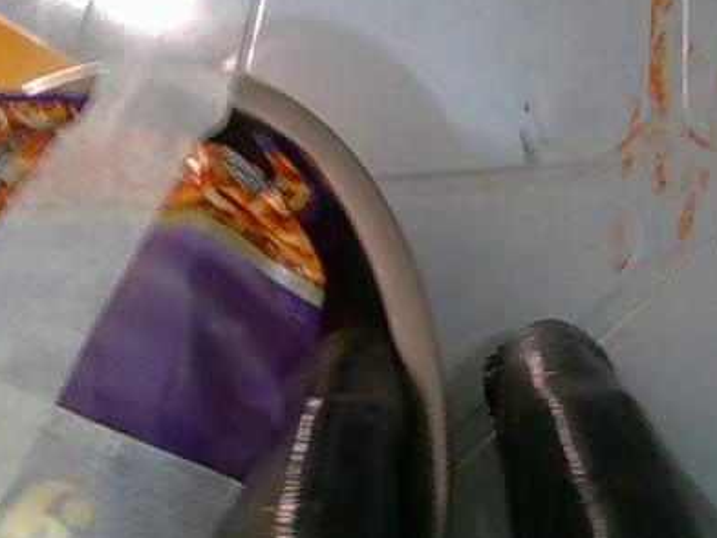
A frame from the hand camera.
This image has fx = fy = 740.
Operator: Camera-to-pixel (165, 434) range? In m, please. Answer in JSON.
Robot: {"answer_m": 0.106}
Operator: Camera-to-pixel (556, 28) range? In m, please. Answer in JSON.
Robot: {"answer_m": 0.122}
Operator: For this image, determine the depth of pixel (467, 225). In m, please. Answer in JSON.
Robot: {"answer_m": 0.120}
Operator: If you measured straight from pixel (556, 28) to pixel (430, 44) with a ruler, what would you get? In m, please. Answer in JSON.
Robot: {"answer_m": 0.025}
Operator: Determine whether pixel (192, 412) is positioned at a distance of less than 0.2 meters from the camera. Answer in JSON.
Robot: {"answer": true}
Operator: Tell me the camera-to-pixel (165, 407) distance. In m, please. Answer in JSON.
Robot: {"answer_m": 0.108}
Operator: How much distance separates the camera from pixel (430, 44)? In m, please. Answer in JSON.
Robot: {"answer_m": 0.138}
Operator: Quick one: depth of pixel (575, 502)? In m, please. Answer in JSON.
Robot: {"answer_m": 0.065}
